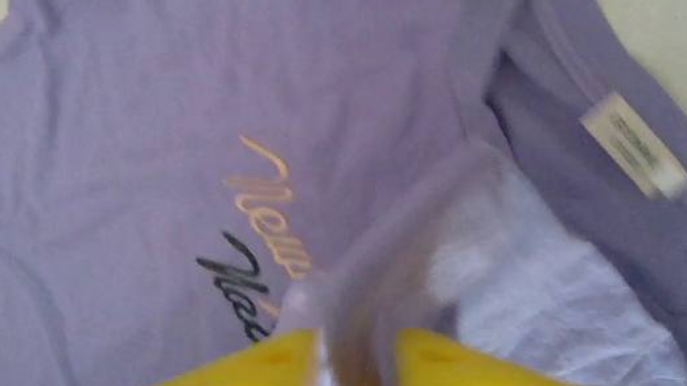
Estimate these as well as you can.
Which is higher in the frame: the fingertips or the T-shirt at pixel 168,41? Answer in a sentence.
The T-shirt at pixel 168,41 is higher in the frame.
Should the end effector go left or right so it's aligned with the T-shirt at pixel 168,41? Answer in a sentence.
With the gripper as reference, the T-shirt at pixel 168,41 sits to the left.
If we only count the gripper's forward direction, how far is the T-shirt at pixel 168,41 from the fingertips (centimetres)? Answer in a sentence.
The T-shirt at pixel 168,41 lies ahead of the gripper tips, along the gripper axis, by 21.2 cm.
